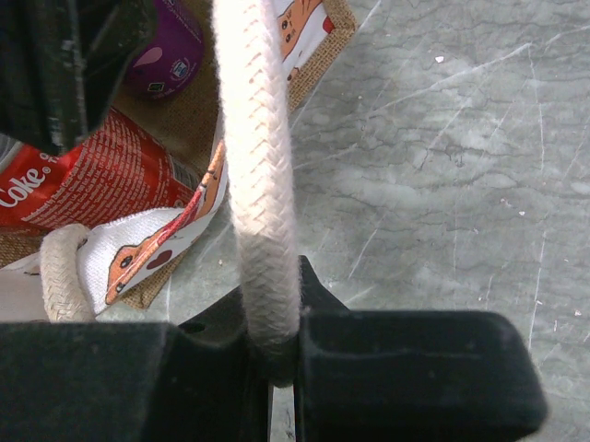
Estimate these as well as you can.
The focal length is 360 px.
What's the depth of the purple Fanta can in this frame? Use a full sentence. In camera coordinates, the purple Fanta can has a depth of 205 mm.
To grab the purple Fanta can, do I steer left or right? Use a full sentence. To bring the tool in line with the purple Fanta can, nudge it left.
